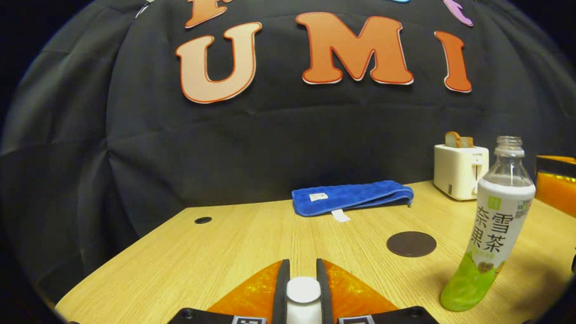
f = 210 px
Who is nearer to the camera, the small white round teacup lid at pixel (x=304, y=318) or the pale wooden table at pixel (x=198, y=261)? Return JSON.
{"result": "small white round teacup lid"}
What is the direct line distance between the pale wooden table at pixel (x=198, y=261) and the round dark brown coaster at pixel (x=411, y=243)? (in cm) Return JSON.
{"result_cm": 41.8}
Estimate the distance that separates the spot at (x=207, y=192) and the small white round teacup lid at pixel (x=304, y=318). (in cm) Return JSON.
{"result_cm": 68.5}
The spot at (x=211, y=293) to the spot at (x=302, y=238), how far? (in cm) Return JSON.
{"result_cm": 24.2}
Along the viewing direction, how far away is the spot at (x=207, y=192)? (in cm) Return JSON.
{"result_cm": 68.9}
What's the straight distance from the spot at (x=304, y=240) over to the spot at (x=314, y=186)? (in cm) Return JSON.
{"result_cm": 30.1}
From where this photo was taken, how far away is the round dark brown coaster at pixel (x=411, y=243)? (in cm) Return JSON.
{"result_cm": 29.5}
